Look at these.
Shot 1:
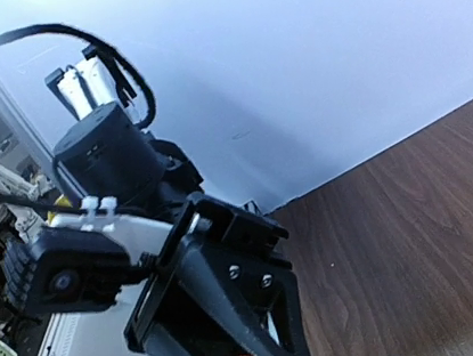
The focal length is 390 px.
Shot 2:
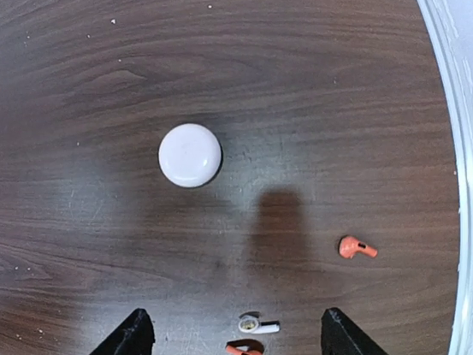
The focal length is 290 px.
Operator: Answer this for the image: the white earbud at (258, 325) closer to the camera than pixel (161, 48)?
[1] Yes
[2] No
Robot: [1]
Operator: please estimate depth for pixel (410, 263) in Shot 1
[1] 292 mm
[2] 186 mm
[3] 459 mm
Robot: [3]
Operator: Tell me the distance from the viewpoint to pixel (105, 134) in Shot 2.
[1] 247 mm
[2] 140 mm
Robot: [1]
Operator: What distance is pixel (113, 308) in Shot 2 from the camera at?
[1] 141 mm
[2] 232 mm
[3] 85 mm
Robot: [2]
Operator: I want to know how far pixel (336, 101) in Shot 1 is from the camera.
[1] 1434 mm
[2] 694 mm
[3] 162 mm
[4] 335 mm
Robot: [2]
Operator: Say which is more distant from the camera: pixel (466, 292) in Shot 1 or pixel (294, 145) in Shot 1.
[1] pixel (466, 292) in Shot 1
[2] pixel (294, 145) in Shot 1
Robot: [2]
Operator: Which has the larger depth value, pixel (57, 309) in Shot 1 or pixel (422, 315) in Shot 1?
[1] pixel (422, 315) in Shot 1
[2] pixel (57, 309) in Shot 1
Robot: [1]
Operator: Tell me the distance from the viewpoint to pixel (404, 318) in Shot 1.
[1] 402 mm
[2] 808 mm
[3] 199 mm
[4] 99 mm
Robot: [1]
